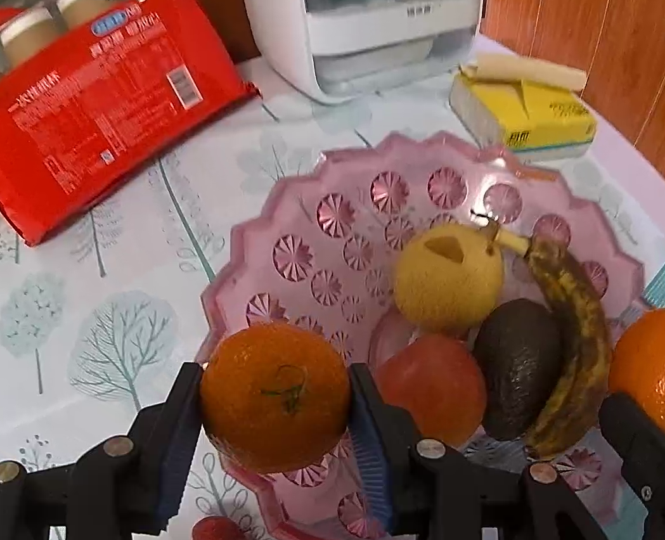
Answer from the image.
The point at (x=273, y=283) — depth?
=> 22.9 centimeters
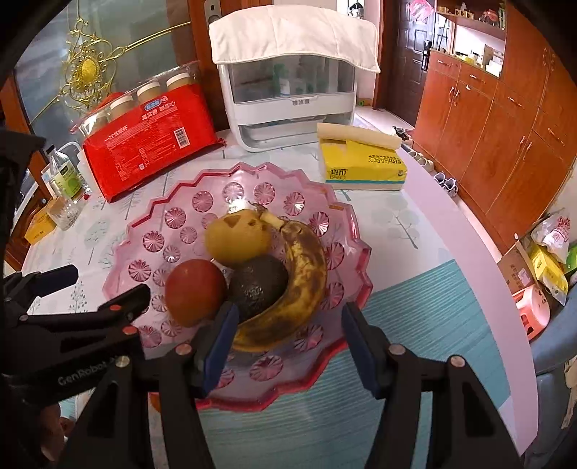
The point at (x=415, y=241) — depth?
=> 27.3 centimeters
